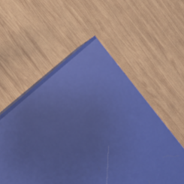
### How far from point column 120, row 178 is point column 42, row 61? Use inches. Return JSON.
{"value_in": 34.5}

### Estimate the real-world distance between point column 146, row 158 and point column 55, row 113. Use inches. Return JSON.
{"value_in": 2.7}

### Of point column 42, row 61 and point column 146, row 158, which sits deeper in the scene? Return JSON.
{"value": "point column 42, row 61"}

